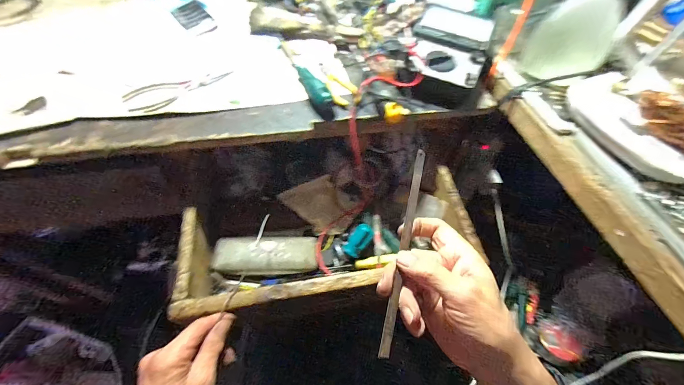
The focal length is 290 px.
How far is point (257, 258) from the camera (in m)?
0.440
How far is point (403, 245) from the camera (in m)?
0.279
